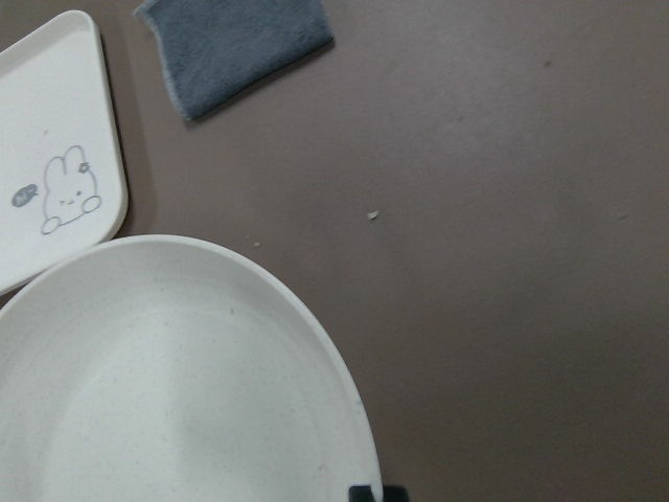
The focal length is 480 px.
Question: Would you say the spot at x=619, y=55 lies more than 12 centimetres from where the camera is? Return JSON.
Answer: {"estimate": true}

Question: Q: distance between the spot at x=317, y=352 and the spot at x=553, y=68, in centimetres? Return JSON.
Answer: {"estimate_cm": 20.5}

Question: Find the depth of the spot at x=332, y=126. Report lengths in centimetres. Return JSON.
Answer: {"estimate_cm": 30.3}

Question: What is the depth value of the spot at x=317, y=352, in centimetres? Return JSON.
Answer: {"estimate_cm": 17.7}

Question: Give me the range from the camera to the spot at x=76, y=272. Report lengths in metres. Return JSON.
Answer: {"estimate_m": 0.201}

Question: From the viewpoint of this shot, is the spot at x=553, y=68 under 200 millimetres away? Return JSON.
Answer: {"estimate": false}

